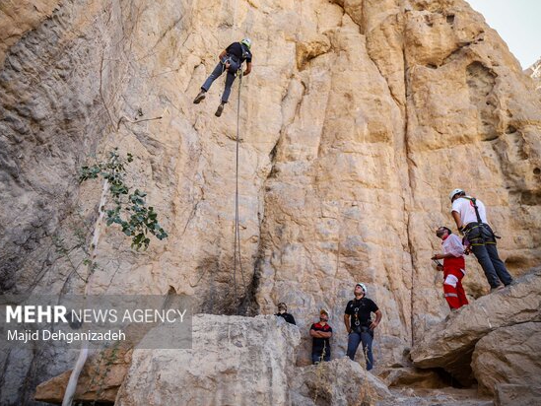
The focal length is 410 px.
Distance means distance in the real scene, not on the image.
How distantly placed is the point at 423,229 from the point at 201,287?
214 inches

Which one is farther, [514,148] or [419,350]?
[514,148]

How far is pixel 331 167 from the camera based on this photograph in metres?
10.2

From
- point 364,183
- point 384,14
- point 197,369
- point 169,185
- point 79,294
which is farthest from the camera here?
point 384,14

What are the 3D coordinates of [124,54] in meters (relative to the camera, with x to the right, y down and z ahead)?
(-2.74, -2.79, 7.70)

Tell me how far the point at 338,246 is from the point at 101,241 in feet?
16.6

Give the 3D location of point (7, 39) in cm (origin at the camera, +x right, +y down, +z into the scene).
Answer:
(-316, -196, 494)

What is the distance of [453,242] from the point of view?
7.10m

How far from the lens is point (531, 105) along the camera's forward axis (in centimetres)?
1056

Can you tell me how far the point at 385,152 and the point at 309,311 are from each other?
4.60 m

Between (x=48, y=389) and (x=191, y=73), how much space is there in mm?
7346

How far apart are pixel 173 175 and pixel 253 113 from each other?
3.43m

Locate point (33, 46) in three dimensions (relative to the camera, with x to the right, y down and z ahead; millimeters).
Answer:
(-3081, -2036, 5360)

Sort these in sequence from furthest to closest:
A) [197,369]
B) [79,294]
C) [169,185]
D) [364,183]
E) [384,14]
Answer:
[384,14] → [364,183] → [169,185] → [79,294] → [197,369]

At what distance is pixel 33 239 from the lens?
5659 millimetres

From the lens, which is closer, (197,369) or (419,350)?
(197,369)

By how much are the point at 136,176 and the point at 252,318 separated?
151 inches

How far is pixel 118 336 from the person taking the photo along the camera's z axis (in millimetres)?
6287

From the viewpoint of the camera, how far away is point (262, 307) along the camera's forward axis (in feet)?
29.2

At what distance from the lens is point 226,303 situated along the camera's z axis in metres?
8.77

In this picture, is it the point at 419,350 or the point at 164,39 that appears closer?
the point at 419,350

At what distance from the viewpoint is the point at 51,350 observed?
5786 millimetres

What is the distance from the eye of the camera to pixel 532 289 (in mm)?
5988
